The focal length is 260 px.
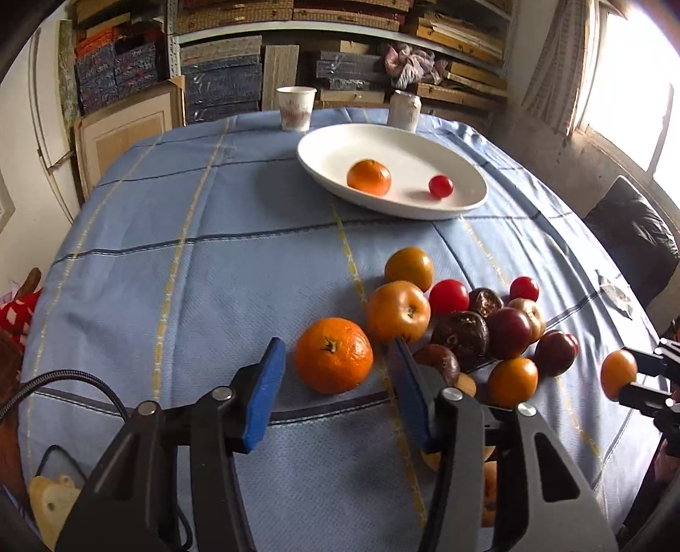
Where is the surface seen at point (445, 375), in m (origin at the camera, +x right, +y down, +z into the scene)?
(0.060, 0.052, 0.128)

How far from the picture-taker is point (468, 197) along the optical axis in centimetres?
29.8

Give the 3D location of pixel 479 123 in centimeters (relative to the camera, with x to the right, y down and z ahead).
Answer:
(92.6, -101.4, 128.7)

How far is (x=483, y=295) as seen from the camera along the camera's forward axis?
18.8 cm

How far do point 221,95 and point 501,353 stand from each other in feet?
4.610

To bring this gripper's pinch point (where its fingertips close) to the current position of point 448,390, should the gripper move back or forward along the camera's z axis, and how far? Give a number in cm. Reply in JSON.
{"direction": "back", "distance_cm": 5.5}

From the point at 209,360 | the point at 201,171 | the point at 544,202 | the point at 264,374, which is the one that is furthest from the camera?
the point at 544,202

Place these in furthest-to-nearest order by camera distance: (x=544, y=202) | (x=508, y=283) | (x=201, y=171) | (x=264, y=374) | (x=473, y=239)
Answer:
(x=544, y=202)
(x=201, y=171)
(x=473, y=239)
(x=508, y=283)
(x=264, y=374)

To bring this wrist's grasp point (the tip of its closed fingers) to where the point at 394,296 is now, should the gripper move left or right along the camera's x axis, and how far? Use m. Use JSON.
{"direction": "right", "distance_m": 0.037}

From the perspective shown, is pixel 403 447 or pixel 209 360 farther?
pixel 209 360

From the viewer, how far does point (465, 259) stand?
0.795 feet

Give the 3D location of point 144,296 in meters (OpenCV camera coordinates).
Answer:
(-0.163, 0.014, 0.179)

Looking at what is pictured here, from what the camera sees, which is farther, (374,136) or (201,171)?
(374,136)

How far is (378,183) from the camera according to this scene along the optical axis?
25.0cm

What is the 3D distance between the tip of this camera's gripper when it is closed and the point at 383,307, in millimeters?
45

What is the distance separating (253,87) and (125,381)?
4.383 ft

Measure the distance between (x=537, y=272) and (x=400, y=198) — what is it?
0.628ft

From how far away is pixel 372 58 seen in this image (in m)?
0.977

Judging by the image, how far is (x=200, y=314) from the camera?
0.583 ft

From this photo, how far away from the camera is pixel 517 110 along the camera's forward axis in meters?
1.100

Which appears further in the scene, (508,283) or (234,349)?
(508,283)

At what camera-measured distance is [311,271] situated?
0.215 m

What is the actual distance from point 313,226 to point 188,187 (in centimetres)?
18.5

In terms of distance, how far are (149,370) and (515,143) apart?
195.1cm

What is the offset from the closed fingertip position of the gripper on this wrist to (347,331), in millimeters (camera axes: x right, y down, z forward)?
(6, -6, 12)

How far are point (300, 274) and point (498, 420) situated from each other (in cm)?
17.5

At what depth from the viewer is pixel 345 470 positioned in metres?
0.121
